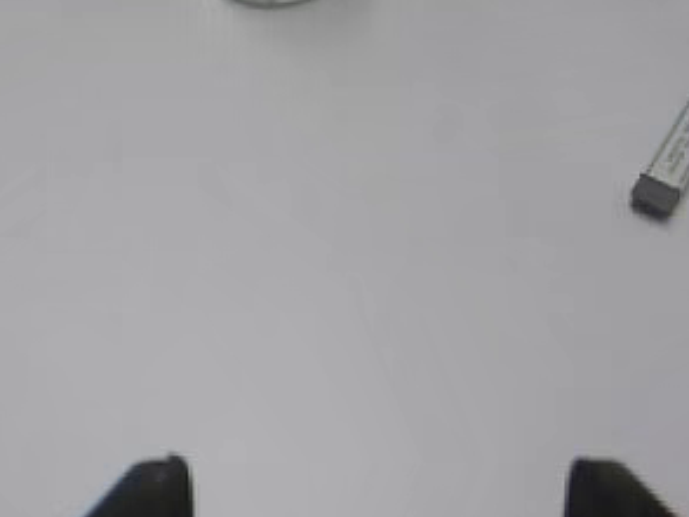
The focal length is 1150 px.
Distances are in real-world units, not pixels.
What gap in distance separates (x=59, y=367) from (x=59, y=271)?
0.04 m

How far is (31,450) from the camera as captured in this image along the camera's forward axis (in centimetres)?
37.0

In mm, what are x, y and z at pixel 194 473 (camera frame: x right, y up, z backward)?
(-47, -67, -364)

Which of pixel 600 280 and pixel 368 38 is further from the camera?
pixel 368 38

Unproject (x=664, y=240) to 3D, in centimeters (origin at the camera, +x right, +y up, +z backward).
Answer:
(11.3, 0.6, -40.9)

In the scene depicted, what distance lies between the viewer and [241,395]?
0.38m

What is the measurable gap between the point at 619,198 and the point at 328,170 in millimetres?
107

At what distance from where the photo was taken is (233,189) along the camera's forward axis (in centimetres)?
42.4

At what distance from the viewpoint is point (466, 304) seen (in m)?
0.40

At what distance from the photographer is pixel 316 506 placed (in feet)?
1.17

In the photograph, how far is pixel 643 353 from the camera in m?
0.39

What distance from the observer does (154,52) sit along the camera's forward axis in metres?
0.46

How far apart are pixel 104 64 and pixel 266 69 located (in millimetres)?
65

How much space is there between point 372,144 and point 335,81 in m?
0.04

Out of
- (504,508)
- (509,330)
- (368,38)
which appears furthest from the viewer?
(368,38)

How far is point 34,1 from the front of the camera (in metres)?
0.48

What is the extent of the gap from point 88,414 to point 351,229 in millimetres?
112

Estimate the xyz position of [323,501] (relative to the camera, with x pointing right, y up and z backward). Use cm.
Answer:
(-0.7, -7.5, -35.8)

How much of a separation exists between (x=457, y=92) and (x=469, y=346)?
0.11 m

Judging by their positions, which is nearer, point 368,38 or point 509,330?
point 509,330

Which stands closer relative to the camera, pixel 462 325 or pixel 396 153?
pixel 462 325

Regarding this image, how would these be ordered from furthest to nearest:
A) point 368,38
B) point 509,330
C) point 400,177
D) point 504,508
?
point 368,38 > point 400,177 > point 509,330 > point 504,508

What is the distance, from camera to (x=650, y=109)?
44.2 centimetres
